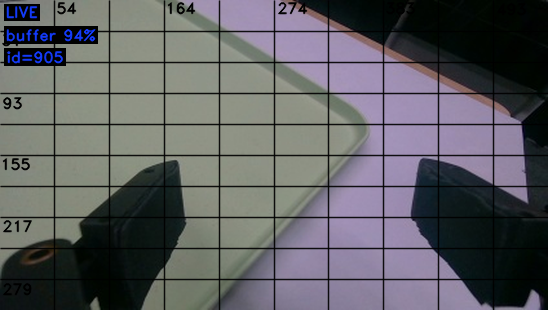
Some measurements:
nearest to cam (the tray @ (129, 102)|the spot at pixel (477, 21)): the tray @ (129, 102)
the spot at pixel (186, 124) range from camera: 20.5 centimetres
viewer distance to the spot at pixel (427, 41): 151.9 centimetres
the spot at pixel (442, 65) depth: 152.6 centimetres
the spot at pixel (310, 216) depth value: 17.8 centimetres
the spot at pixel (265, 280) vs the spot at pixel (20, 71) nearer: the spot at pixel (265, 280)
